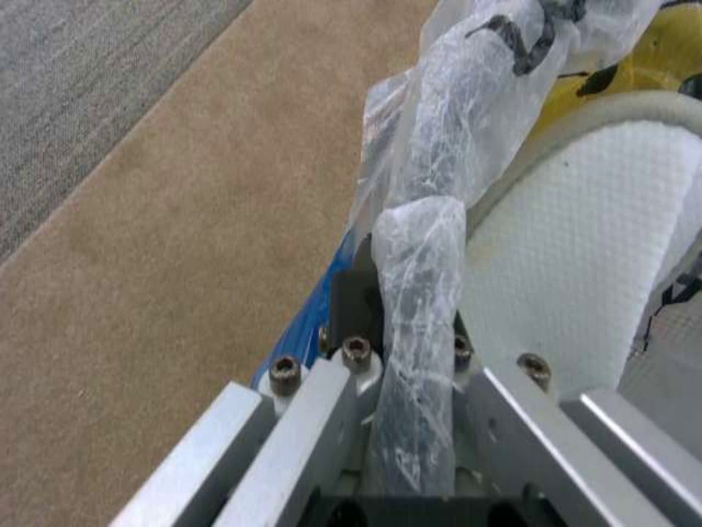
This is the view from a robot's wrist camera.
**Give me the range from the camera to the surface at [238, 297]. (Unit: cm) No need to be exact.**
45

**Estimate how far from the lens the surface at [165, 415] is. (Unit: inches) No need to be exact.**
15

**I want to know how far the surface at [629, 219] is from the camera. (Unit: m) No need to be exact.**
0.13

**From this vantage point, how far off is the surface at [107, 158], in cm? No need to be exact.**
49

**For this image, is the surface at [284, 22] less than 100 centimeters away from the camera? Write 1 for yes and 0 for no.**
1

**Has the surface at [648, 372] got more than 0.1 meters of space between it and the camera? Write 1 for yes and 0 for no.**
1

